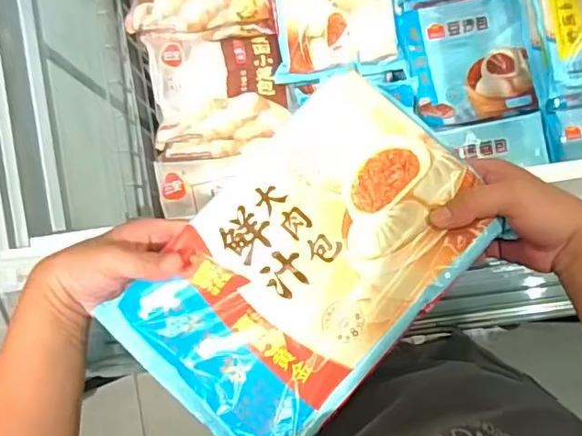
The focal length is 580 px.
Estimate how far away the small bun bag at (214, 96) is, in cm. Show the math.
Edges: (153, 96), (286, 96)
True span ≈ 22.6 cm
Span in the image = 286 − 153 = 133 px
Depth = focal length × true span ÷ span in the image = 580 × 22.6 ÷ 133 = 98.6 cm
